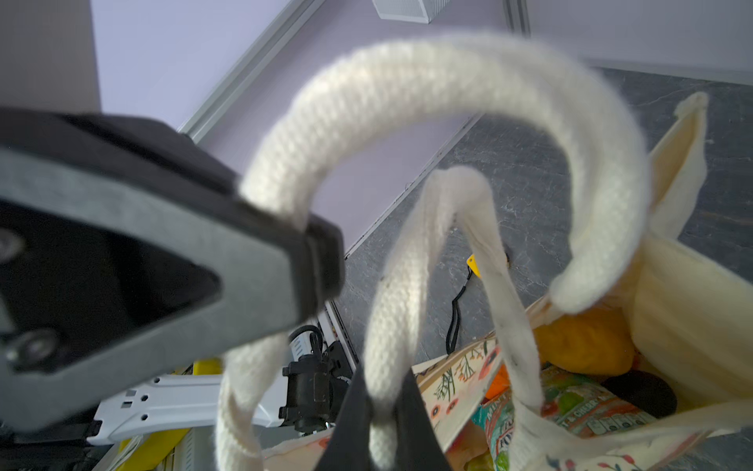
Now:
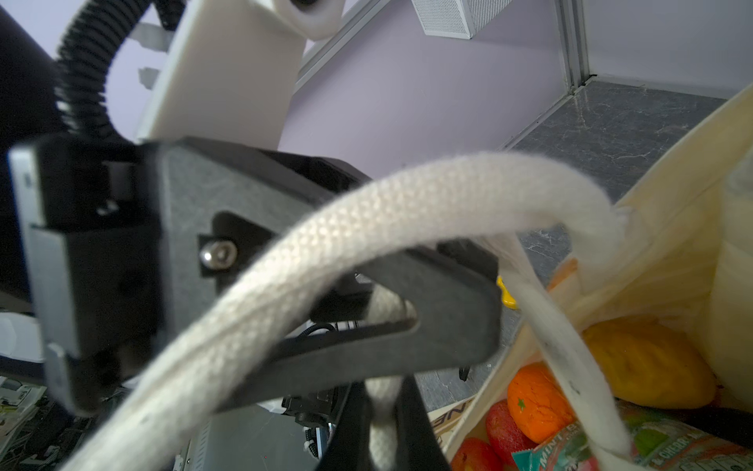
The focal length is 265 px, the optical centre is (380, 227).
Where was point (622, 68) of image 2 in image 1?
[562, 47]
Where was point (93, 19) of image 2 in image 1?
moved
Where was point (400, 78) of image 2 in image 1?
hidden
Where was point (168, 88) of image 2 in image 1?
moved
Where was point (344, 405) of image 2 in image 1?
on the gripper
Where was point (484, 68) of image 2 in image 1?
hidden
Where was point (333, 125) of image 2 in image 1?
hidden
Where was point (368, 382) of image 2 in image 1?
on the gripper
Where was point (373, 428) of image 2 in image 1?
on the gripper
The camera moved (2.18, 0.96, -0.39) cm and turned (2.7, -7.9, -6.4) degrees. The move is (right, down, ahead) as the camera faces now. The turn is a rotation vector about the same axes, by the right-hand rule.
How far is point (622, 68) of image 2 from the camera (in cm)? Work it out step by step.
Same point in image 1: (562, 47)
Lens distortion: small, but non-square pixels can throw off triangulation
Estimated depth ≈ 53.6 cm
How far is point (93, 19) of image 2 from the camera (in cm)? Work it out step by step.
Same point in image 1: it moved, so can't triangulate
Estimated depth ≈ 6.5 cm
